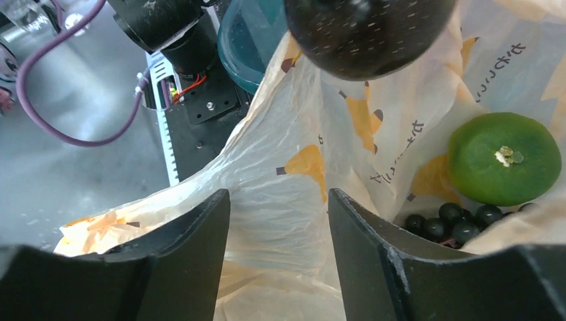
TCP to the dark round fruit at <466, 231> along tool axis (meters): 0.019
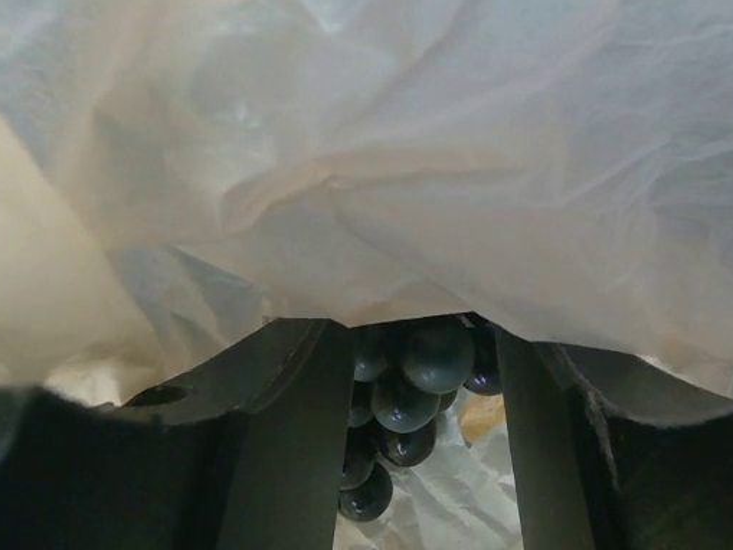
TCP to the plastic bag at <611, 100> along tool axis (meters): 0.008
